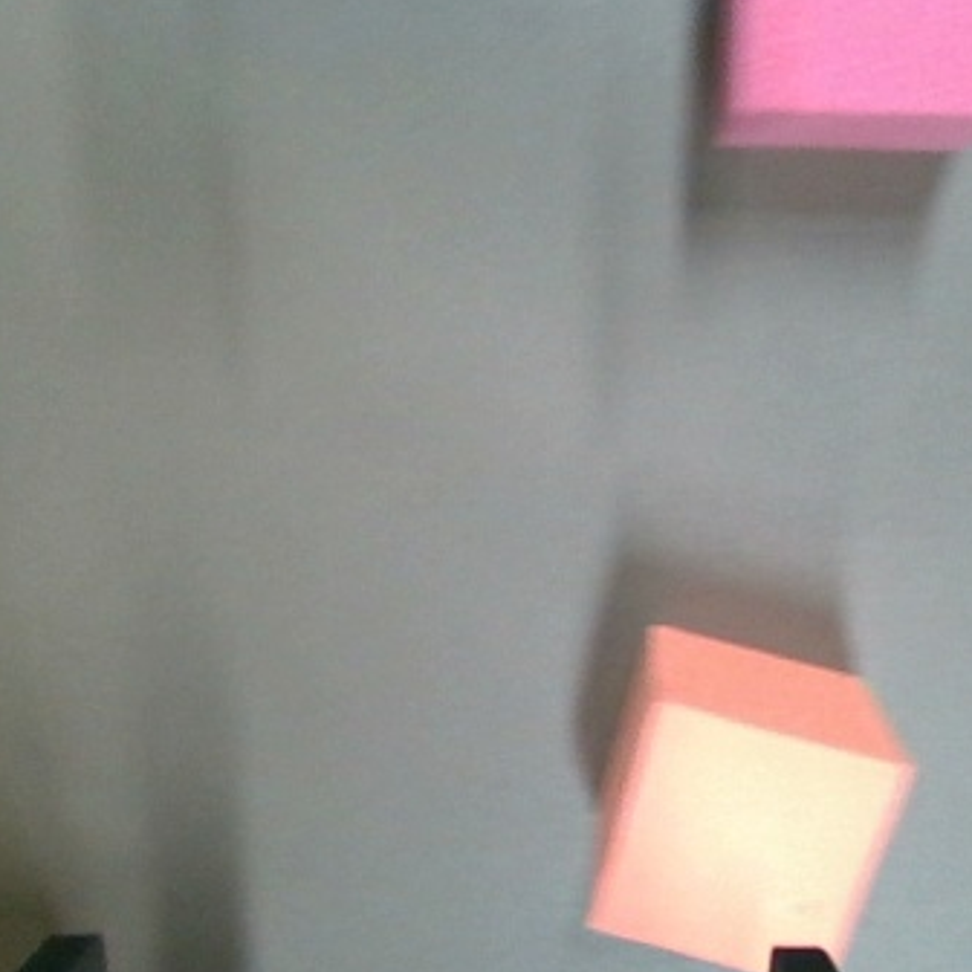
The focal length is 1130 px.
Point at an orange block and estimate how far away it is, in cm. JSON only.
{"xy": [762, 770], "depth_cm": 25.9}
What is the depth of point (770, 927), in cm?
26.8
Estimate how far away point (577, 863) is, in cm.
33.3
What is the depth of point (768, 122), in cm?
24.4
